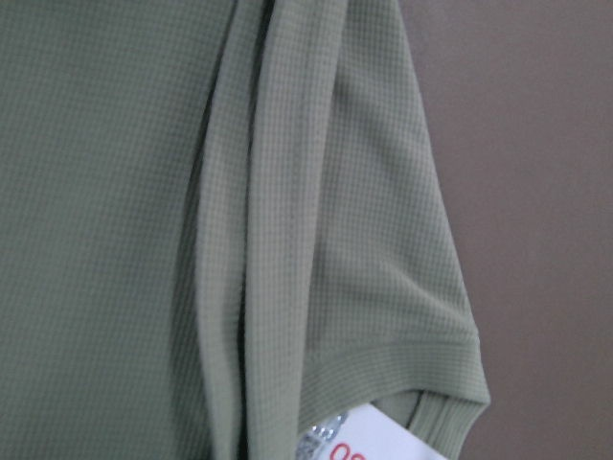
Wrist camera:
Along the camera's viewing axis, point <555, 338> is 0.174 meters out.
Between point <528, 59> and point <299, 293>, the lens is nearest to point <299, 293>.
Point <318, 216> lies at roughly 0.152 meters from the camera.
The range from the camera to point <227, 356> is 0.143 meters.
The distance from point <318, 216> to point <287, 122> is 0.033 meters.
